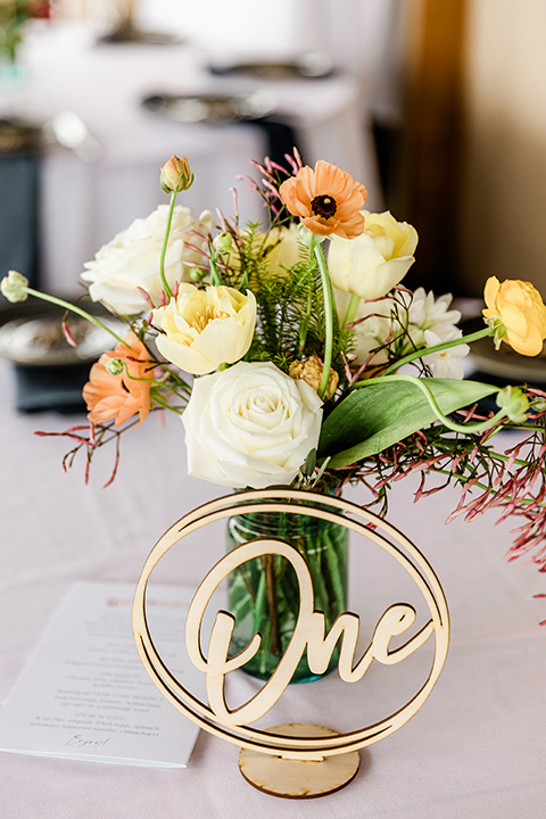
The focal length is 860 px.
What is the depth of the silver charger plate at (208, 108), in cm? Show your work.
Opposite edges: (143, 108), (274, 107)
True size ≈ 33.5 cm
Size in pixels = √((274 - 143)² + (108 - 107)²) = 131 px
Distance from the camera = focal length × true size / size in pixels = 860 × 33.5 / 131 = 219.9 cm
